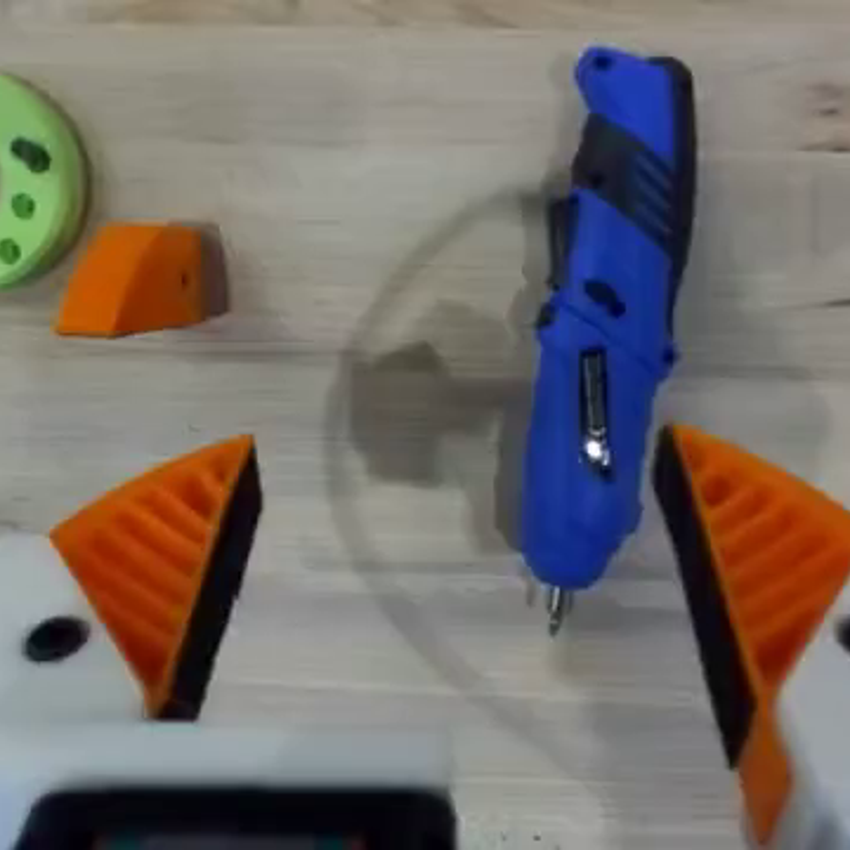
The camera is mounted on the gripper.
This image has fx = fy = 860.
**Do you know how wide the screwdriver is?**
5.2 cm

**camera to the screwdriver distance pls**
31.9 cm

**Give the true size of the screwdriver along its longest axis.**
20.1 cm

